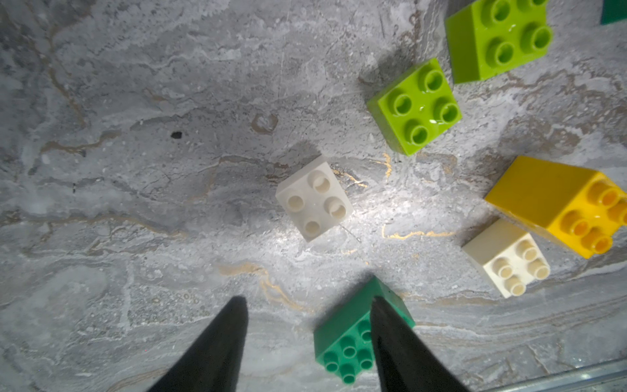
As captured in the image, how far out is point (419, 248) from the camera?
15.0cm

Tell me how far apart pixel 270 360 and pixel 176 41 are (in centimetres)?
20.8

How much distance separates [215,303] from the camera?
6.11 inches

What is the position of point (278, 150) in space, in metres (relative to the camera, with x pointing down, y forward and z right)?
(-0.021, 0.128, -0.018)

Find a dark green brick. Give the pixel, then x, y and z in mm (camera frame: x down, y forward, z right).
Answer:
(348, 333), at (88, 143, 26)

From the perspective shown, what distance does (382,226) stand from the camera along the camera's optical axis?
144 millimetres

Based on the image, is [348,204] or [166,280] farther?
[166,280]

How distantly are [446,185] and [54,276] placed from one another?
25.9cm

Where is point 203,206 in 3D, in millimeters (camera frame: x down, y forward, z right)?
(10, 136, -65)

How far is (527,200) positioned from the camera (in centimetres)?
12.0

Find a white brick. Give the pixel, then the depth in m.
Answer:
(314, 199), 0.115 m

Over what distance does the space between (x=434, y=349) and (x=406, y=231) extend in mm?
105

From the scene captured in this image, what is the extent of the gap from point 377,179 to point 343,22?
0.266ft

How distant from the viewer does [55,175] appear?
127mm

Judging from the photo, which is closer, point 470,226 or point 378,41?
point 378,41

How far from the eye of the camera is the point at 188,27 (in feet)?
0.36

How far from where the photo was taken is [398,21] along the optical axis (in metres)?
0.11

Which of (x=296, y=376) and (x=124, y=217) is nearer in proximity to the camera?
(x=124, y=217)

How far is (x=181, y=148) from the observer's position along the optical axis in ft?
0.41
